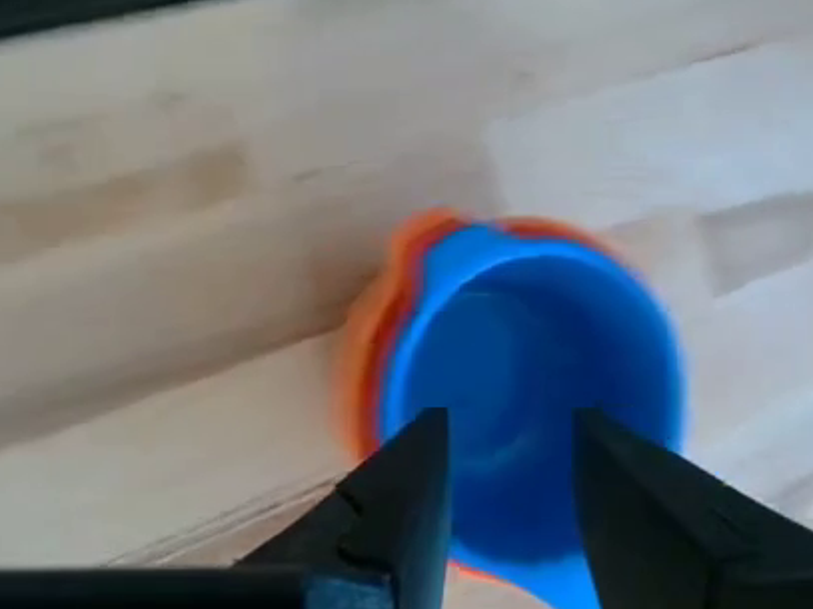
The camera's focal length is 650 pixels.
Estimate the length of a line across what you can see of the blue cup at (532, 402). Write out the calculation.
True size ~ 7.8 cm
Opposite edges: (483, 572), (579, 244)
Size in pixels = sqrt((579 - 483)**2 + (572 - 244)**2) = 342 px
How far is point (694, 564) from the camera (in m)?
0.063
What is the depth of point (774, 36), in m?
0.239
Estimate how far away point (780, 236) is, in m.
0.246
